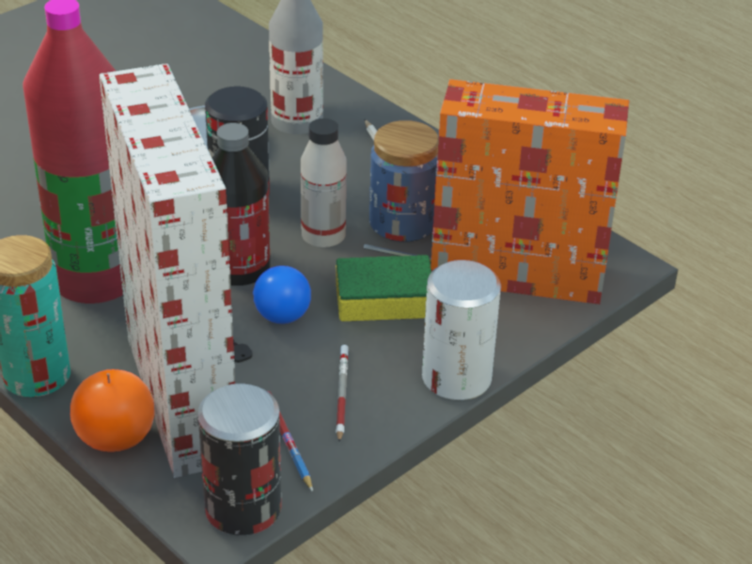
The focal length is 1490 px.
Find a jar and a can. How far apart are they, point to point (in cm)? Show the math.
Jar: pixel (403, 180), depth ≈ 152.9 cm
Can: pixel (241, 459), depth ≈ 120.1 cm
Gap across the image ≈ 28.2 cm
Depth gap = 152.9 − 120.1 = 32.8 cm
Total distance = √(gap across the image² + depth gap²) = √(28.2² + 32.8²) = 43.3 cm
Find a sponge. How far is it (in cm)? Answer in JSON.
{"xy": [383, 288], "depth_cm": 147.3}
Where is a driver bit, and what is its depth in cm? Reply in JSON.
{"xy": [388, 251], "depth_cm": 156.8}
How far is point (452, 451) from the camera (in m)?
2.409
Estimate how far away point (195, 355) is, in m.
1.234
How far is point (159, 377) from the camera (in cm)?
127.6
